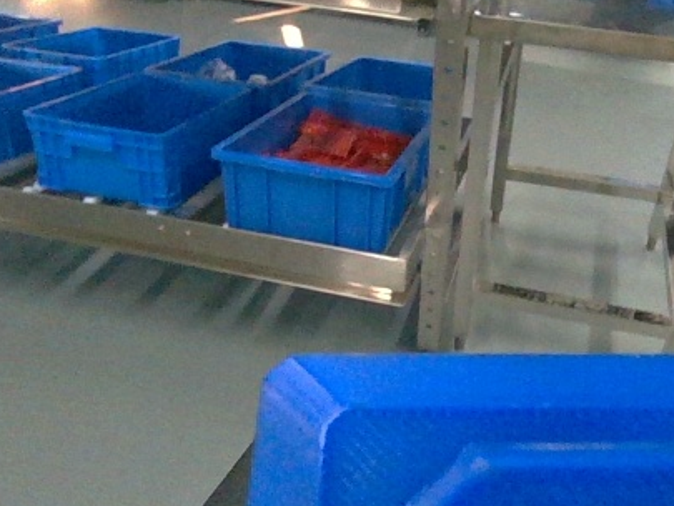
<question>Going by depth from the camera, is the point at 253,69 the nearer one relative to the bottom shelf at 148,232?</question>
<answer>No.</answer>
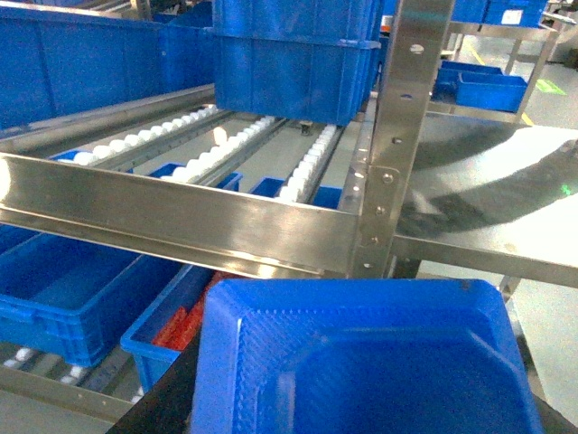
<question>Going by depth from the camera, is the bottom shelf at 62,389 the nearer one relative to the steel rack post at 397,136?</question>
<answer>No.</answer>
